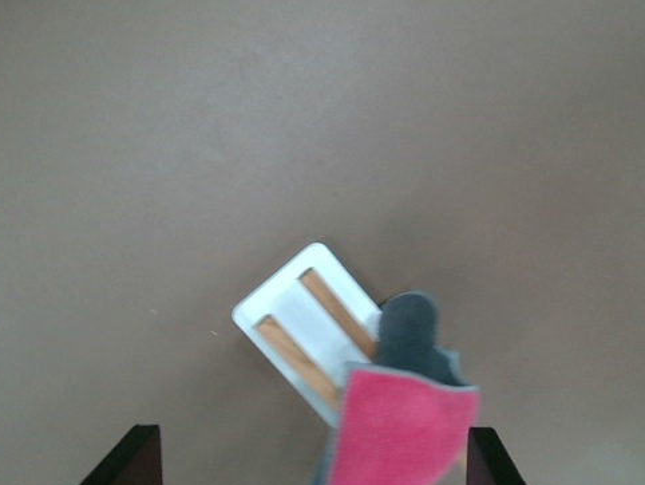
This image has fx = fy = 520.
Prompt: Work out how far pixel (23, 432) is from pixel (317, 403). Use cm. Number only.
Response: 25.5

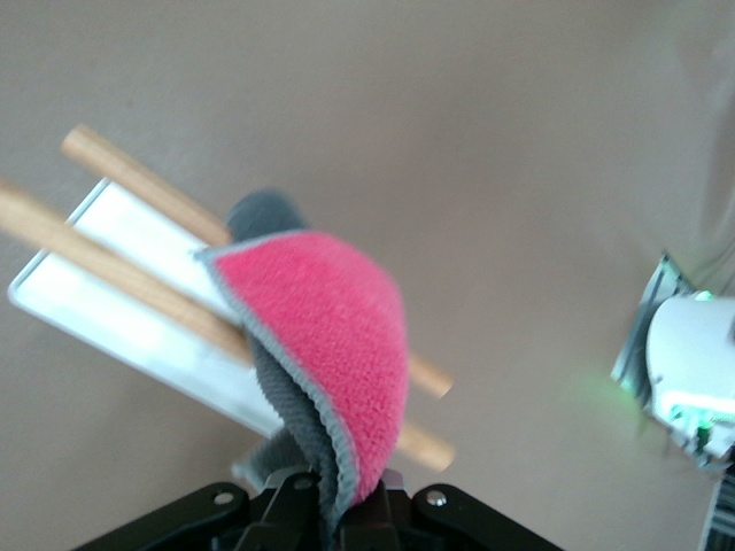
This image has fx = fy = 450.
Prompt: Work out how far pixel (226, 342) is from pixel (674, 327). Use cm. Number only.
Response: 53.1

